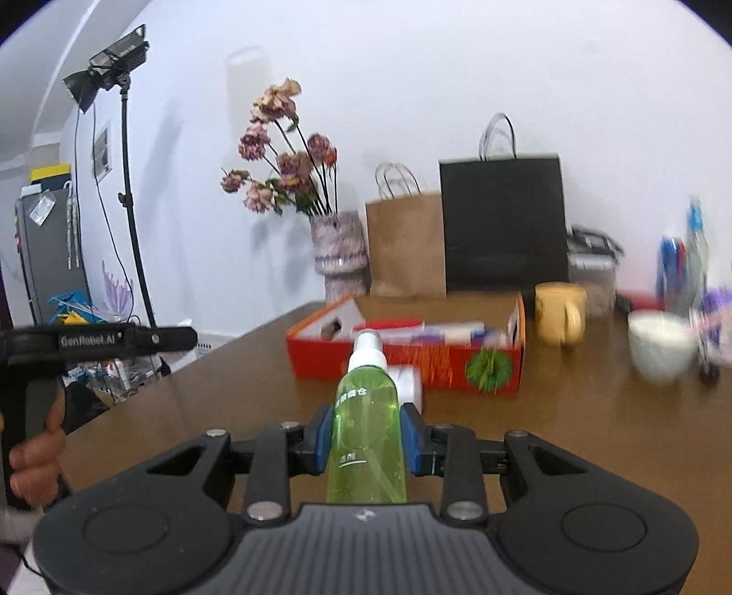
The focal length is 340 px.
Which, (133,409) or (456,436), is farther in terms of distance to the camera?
(133,409)

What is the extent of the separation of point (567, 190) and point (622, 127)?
217 mm

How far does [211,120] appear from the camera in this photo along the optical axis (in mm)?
983

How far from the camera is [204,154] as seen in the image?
104.9 centimetres

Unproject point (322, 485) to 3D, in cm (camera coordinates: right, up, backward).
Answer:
(-4.1, -14.4, -29.1)

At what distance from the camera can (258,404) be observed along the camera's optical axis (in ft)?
1.474

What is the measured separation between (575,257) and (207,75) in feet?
4.465

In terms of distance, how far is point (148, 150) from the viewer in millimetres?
1206

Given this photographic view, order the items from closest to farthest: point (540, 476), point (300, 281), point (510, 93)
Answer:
point (540, 476), point (510, 93), point (300, 281)

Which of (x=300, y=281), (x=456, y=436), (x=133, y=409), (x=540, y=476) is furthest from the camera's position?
(x=300, y=281)

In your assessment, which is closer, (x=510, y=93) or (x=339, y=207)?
(x=510, y=93)

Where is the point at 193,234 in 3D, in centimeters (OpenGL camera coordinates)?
(-69.8, 38.6, -121.4)

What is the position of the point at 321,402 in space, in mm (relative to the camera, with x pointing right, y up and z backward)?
(-60, -95, -440)

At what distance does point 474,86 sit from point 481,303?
1.686 feet

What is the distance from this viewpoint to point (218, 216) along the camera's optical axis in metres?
1.115

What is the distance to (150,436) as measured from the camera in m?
0.386

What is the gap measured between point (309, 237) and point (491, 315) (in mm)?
602

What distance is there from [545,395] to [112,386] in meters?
2.236

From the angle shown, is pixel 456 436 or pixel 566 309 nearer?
pixel 456 436

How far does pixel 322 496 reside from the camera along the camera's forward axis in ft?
0.909

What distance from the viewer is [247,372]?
561 mm

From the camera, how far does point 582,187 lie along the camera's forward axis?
587 mm

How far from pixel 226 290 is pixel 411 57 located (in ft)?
3.337
